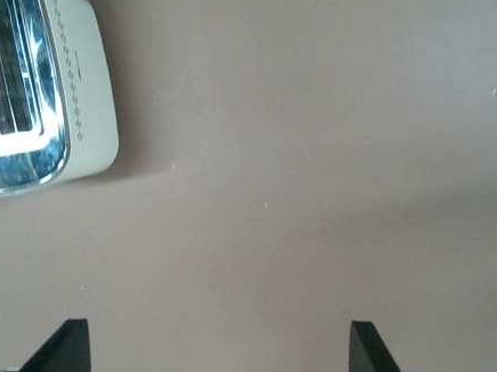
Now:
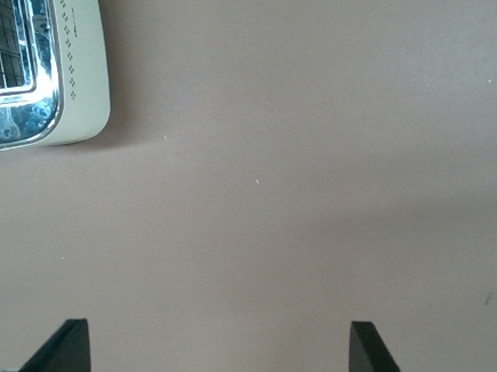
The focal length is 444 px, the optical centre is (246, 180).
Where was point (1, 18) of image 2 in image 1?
[10, 67]
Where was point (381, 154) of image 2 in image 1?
[387, 171]
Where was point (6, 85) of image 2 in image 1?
[16, 129]
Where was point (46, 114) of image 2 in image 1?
[54, 157]
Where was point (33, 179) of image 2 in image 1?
[49, 214]
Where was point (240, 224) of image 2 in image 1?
[251, 247]
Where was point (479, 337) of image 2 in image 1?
out of view
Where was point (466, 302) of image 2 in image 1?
[485, 316]
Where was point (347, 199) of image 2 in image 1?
[357, 217]
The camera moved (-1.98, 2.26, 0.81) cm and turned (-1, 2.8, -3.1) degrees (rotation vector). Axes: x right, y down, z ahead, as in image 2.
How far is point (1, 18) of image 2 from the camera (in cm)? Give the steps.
Same point in image 1: (10, 67)
Lens distortion: small
Corrected for the turn = (10, 67) rotated by (1, -2.8, 3.1) degrees = (-13, 42)
Disparity in y = 42 − 18 = 24 px
Pixels from centre = 42 − 180 = -138 px
Depth = (focal length × move down − pixels from centre × move ahead) / disparity = (444 × 2.26 − (-138) × 0.81) / 24 = (1003.44 − (-111.78)) / 24 = 1115.22 / 24 = 46.5 cm
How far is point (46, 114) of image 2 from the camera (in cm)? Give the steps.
Same point in image 1: (54, 157)
Lens distortion: small
Corrected for the turn = (54, 157) rotated by (1, -2.8, 3.1) degrees = (29, 137)
Disparity in y = 137 − 114 = 23 px
Pixels from centre = 137 − 180 = -43 px
Depth = (focal length × move down − pixels from centre × move ahead) / disparity = (444 × 2.26 − (-43) × 0.81) / 23 = (1003.44 − (-34.83)) / 23 = 1038.27 / 23 = 45.1 cm
